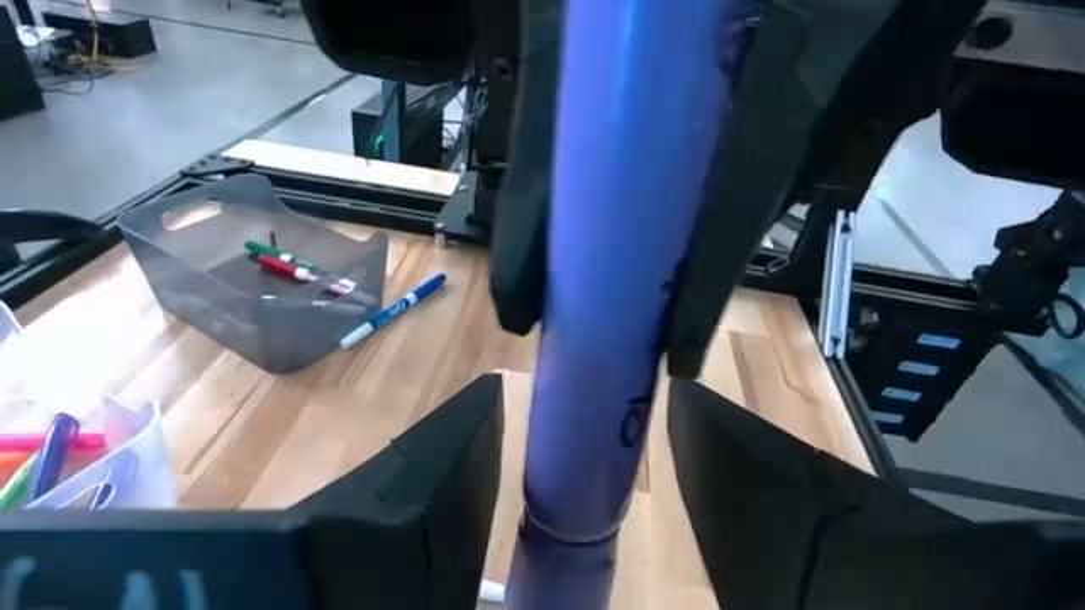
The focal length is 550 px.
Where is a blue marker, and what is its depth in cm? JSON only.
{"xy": [392, 314], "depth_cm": 51.0}
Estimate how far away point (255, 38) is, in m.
4.204
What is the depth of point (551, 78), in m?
0.076
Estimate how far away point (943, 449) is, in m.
1.688
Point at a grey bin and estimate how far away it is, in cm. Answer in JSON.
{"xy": [256, 280], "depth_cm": 53.2}
